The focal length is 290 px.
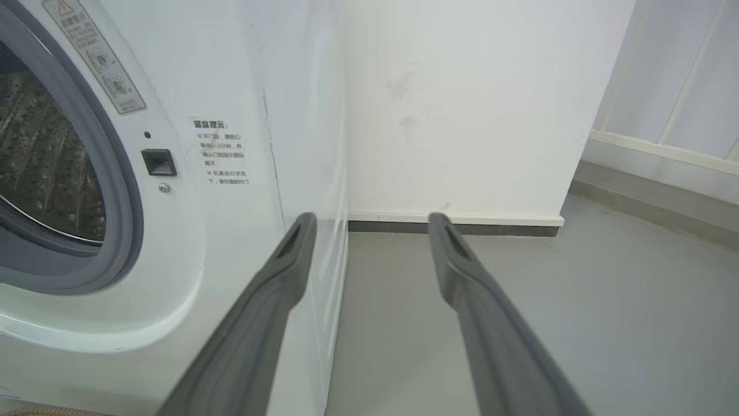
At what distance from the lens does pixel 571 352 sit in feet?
1.940

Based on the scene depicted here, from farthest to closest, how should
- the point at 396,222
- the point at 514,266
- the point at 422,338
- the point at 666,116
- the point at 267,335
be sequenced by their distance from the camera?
the point at 666,116
the point at 396,222
the point at 514,266
the point at 422,338
the point at 267,335

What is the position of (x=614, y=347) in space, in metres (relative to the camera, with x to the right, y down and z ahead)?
(0.540, 0.312, 0.597)

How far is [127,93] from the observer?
20.1 cm

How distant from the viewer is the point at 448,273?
8.7 centimetres

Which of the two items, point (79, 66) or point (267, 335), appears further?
point (79, 66)

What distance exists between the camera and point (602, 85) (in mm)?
705

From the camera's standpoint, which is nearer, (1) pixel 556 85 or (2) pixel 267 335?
(2) pixel 267 335

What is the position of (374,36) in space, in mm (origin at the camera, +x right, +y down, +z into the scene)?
(16, -421, 702)

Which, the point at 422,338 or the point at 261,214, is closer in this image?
the point at 261,214

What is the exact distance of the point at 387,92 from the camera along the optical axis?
2.515ft

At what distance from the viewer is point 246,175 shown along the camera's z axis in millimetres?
209

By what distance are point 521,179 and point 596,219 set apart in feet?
1.470

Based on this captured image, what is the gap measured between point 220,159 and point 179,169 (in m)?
0.056

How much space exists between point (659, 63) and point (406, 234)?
1.200 metres

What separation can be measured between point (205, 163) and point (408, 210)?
2.546 ft

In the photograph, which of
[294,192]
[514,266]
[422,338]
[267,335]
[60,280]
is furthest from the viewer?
[514,266]

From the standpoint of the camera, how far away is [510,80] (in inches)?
28.46

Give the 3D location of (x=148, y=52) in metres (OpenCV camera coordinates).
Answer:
(-0.135, -0.094, 0.168)

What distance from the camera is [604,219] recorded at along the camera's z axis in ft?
3.399

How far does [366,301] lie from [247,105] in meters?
0.633

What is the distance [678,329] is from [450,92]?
0.795 metres

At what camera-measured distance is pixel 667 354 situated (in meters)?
0.574
